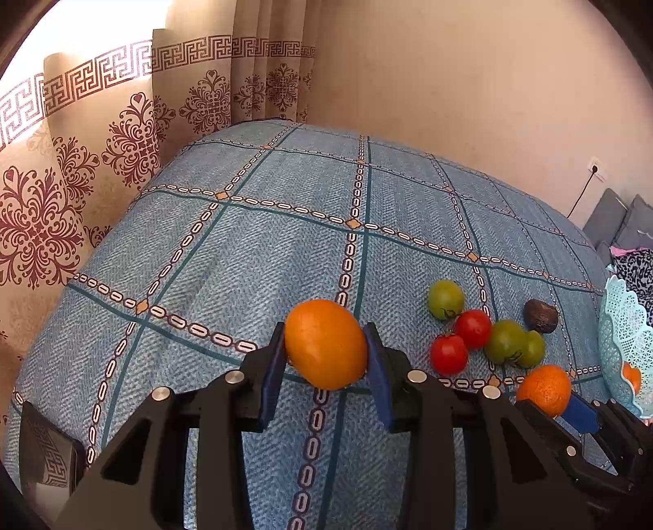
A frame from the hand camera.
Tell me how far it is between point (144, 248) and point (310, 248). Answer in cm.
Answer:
The estimated distance from point (310, 248) to point (144, 248) is 14.0 cm.
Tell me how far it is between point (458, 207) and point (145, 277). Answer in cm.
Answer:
The estimated distance from point (145, 277) to point (458, 207) is 33.8 cm.
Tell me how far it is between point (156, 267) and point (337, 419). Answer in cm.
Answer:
The estimated distance from point (337, 419) to point (156, 267) is 16.2 cm.
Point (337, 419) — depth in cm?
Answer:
As far as I can tell, point (337, 419) is 11.7 cm from the camera.
